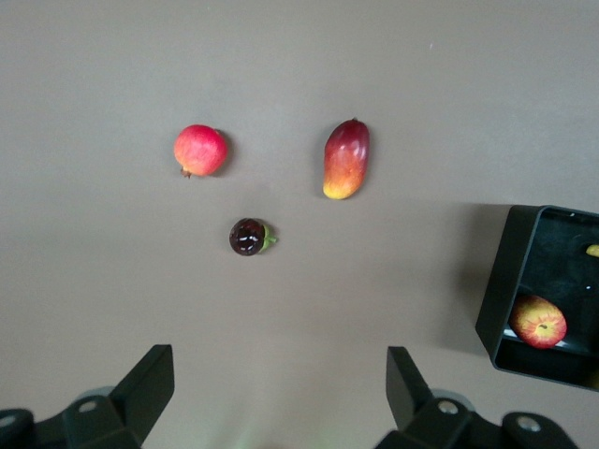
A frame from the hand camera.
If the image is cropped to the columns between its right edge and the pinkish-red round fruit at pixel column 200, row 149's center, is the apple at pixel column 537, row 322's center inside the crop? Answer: yes
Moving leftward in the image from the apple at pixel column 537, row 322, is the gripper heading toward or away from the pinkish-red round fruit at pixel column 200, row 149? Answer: toward
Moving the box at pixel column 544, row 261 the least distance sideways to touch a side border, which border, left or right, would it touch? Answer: right
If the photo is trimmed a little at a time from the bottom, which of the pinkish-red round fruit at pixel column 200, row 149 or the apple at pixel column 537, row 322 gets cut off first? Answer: the apple
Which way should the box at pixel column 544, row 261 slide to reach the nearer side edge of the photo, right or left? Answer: right
